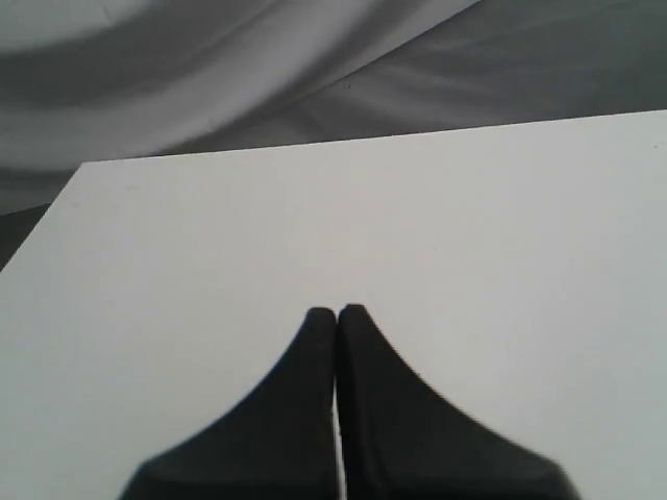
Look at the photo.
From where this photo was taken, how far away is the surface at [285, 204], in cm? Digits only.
52.7
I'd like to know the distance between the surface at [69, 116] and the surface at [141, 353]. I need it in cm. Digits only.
82.3
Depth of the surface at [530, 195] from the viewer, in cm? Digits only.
45.7
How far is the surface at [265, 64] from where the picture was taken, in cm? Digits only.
103.6
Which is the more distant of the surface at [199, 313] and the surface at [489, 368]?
surface at [199, 313]
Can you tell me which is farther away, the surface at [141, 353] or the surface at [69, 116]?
surface at [69, 116]
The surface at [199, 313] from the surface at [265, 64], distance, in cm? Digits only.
70.8
